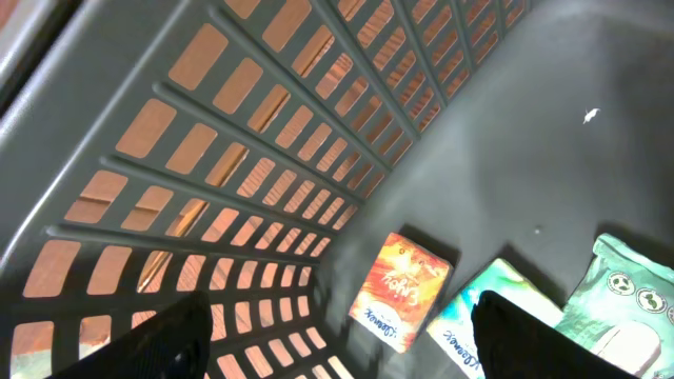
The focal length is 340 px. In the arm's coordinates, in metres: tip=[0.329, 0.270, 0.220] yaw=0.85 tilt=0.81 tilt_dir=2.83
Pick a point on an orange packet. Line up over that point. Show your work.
Orange packet: at (396, 296)
Spot straight below the gripper: (429, 296)
Offset right in the picture ≈ -0.023 m
Offset up in the picture ≈ -0.001 m
Picture right, in the arm's axes = (cos(yaw), sin(yaw)) = (cos(0.85), sin(0.85)) = (0.660, 0.751)
Picture up, in the arm's axes = (-sin(yaw), cos(yaw)) = (-0.751, 0.660)
Move = offset right × picture right + offset up × picture up = -0.023 × (0.660, 0.751) + (-0.001) × (-0.751, 0.660) = (-0.014, -0.018) m
Goal = tip + move = (0.329, 0.270) + (-0.014, -0.018) = (0.315, 0.252) m
Distance to move = √((-0.014)² + (-0.018)²) = 0.023 m
Lined up before the move (within 0.02 m)? 0.023 ≥ 0.02, so no
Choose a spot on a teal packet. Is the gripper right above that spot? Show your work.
Teal packet: at (616, 321)
Spot straight below the gripper: (429, 296)
Offset right in the picture ≈ 0.107 m
Offset up in the picture ≈ -0.013 m
Picture right, in the arm's axes = (cos(yaw), sin(yaw)) = (cos(0.85), sin(0.85)) = (0.660, 0.751)
Picture up, in the arm's axes = (-sin(yaw), cos(yaw)) = (-0.751, 0.660)
Move = offset right × picture right + offset up × picture up = 0.107 × (0.660, 0.751) + (-0.013) × (-0.751, 0.660) = (0.080, 0.072) m
Goal = tip + move = (0.329, 0.270) + (0.080, 0.072) = (0.409, 0.342) m
Distance to move = √(0.080² + 0.072²) = 0.108 m
Lined up (within 0.02 m)? 0.108 ≥ 0.02, so no
